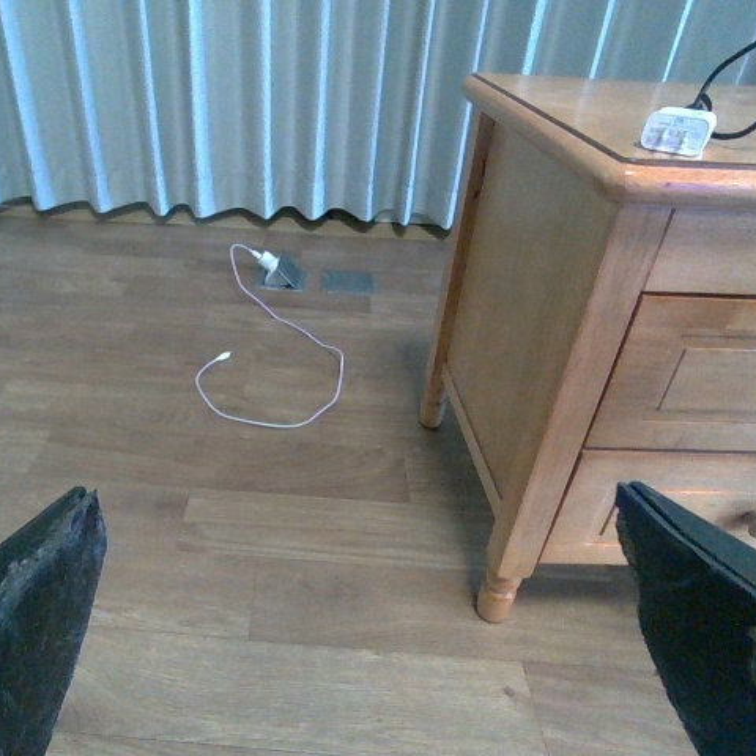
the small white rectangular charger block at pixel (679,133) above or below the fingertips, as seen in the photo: Above
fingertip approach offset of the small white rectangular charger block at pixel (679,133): 36 cm
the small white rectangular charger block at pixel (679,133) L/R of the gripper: Right
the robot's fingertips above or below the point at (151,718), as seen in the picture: Above
